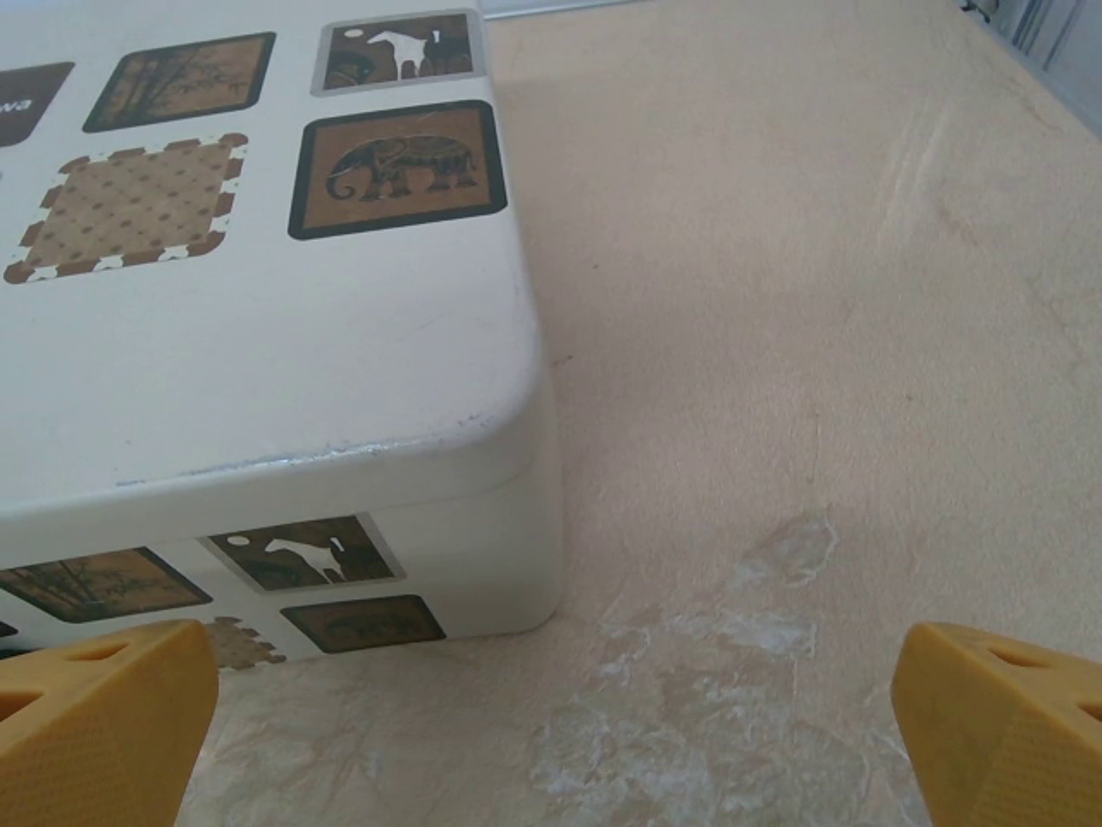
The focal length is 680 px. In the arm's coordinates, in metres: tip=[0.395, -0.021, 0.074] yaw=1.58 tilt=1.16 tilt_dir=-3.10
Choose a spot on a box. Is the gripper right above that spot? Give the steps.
Box: pixel (278, 409)
Where the gripper would land: (573, 758)
Error right in the picture ≈ -0.038 m
Error up in the picture ≈ 0.027 m
Picture right, in the arm's axes = (cos(yaw), sin(yaw)) = (cos(1.58), sin(1.58)) = (-0.009, 1.000)
Picture up, in the arm's axes = (-sin(yaw), cos(yaw)) = (-1.000, -0.009)
Move = error right · picture right + error up · picture up = -0.038 · (-0.009, 1.000) + 0.027 · (-1.000, -0.009) = (-0.027, -0.038) m
New position = tip + move = (0.395, -0.021) + (-0.027, -0.038) = (0.368, -0.059) m
Distance to move = √((-0.027)² + (-0.038)²) = 0.047 m
Lined up (within 0.02 m)? 0.047 ≥ 0.02, so no
